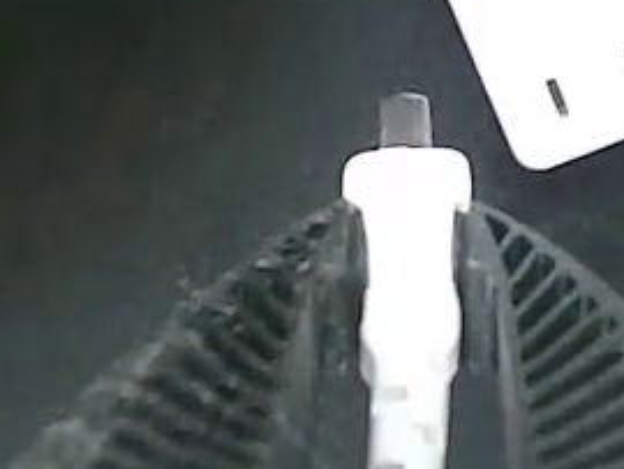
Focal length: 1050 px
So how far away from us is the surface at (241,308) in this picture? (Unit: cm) Approx. 11.2cm
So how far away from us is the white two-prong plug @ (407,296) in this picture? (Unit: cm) Approx. 12.3cm
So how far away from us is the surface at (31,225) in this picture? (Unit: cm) Approx. 17.9cm
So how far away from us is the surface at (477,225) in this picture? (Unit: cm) Approx. 12.4cm
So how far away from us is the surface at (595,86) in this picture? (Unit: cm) Approx. 14.9cm
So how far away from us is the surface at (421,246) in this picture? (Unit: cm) Approx. 12.3cm
